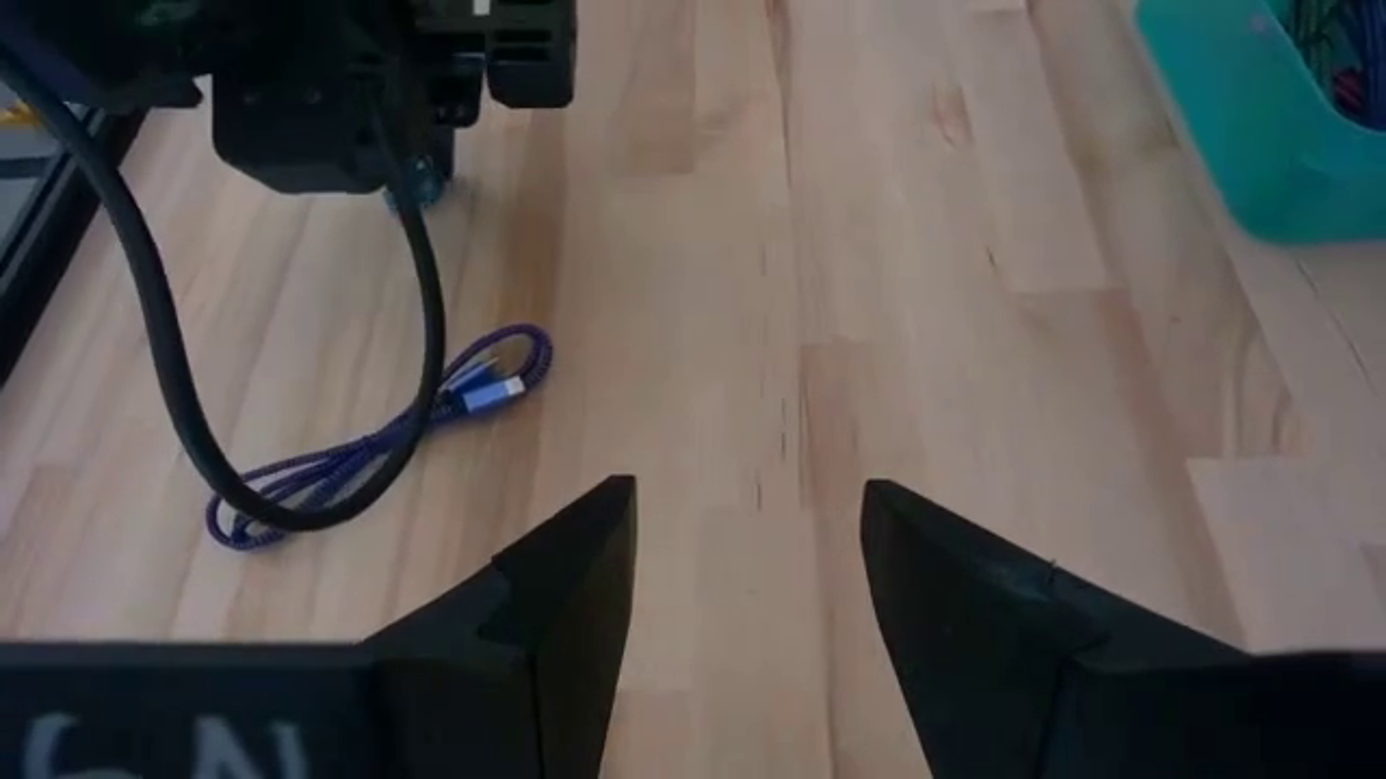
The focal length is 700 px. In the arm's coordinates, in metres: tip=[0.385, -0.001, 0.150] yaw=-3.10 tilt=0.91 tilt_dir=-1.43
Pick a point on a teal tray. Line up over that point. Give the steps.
Teal tray: pixel (1291, 159)
Where the gripper would land: (787, 687)
Offset right in the picture ≈ 0.207 m
Offset up in the picture ≈ 0.178 m
Picture right, in the arm's axes = (cos(yaw), sin(yaw)) = (cos(-3.10), sin(-3.10)) = (-0.999, -0.042)
Picture up, in the arm's axes = (-sin(yaw), cos(yaw)) = (0.042, -0.999)
Move = offset right * picture right + offset up * picture up = 0.207 * (-0.999, -0.042) + 0.178 * (0.042, -0.999) = (-0.199, -0.187) m
New position = tip + move = (0.385, -0.001) + (-0.199, -0.187) = (0.186, -0.188) m
Length of the move = sqrt((-0.199)^2 + (-0.187)^2) = 0.273 m
Already lined up (within 0.02 m)? 0.273 >= 0.02, so no
